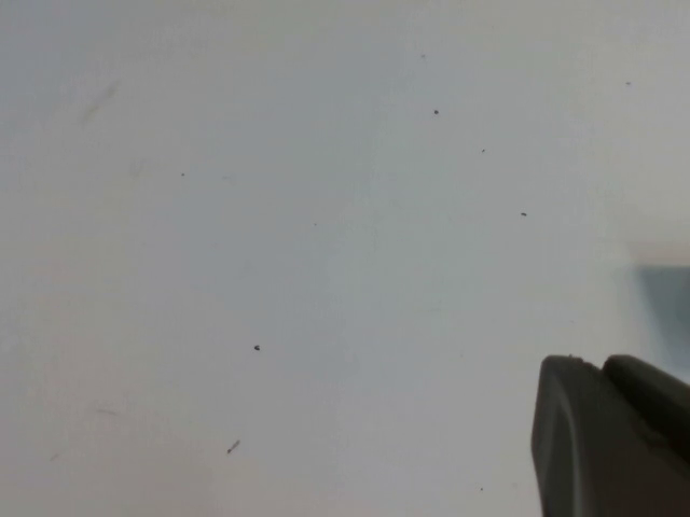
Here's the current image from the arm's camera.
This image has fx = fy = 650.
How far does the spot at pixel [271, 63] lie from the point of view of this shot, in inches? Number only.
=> 16.9
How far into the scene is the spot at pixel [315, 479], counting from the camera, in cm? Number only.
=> 23.8
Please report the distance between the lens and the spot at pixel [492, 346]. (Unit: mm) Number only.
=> 273
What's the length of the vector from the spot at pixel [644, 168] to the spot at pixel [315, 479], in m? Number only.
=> 0.240
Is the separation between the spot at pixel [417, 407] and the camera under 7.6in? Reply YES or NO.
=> NO.
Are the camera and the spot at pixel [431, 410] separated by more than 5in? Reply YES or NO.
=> YES.
